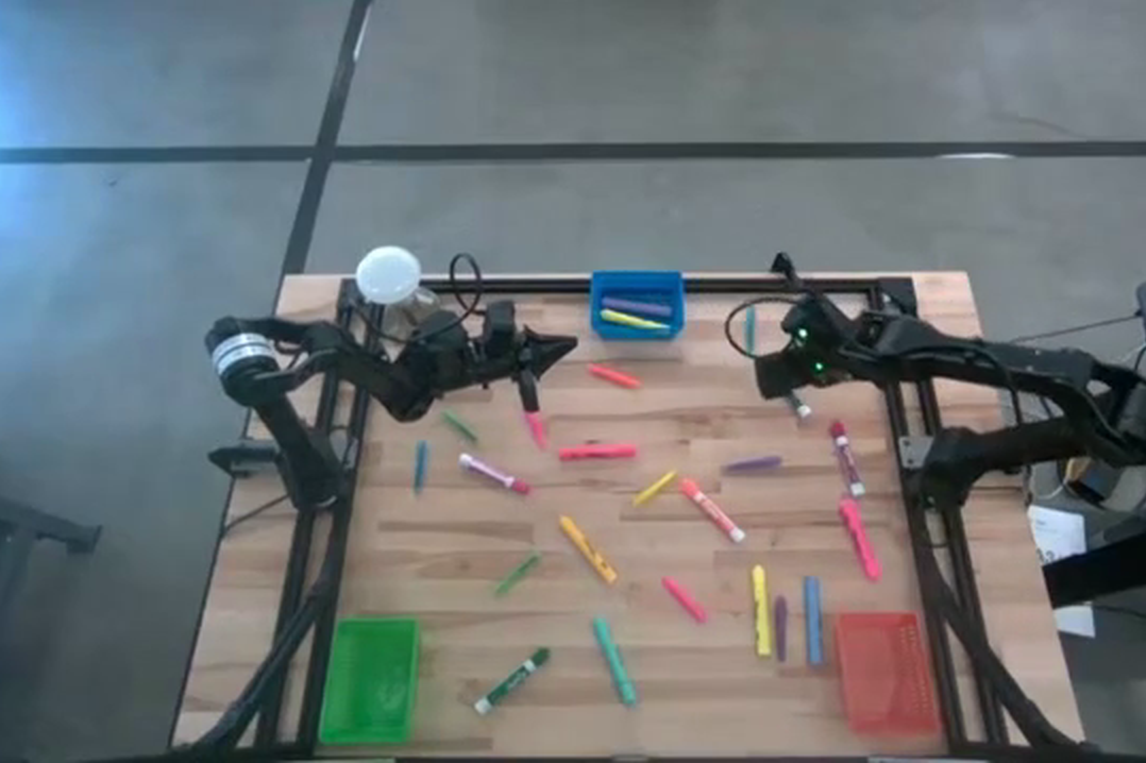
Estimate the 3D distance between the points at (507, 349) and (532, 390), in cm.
7.4
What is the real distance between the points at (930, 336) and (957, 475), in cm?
22.5
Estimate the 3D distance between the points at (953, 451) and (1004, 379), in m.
0.193
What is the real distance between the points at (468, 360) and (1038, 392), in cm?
68.8
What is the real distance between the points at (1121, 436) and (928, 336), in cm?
21.0
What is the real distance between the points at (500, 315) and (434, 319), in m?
0.088
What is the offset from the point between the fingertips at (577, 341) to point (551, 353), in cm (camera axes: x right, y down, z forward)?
-3.6, 1.9, -1.5
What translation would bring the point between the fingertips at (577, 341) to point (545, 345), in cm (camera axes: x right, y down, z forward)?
-4.5, 0.7, -2.2
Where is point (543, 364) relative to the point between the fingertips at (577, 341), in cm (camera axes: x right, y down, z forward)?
-4.9, 3.4, -1.1
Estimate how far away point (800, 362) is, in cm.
98.1
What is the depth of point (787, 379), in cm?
95.5
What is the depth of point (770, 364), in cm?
95.0
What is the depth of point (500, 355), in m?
0.934
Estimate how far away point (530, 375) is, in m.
0.910
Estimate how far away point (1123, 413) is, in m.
0.678
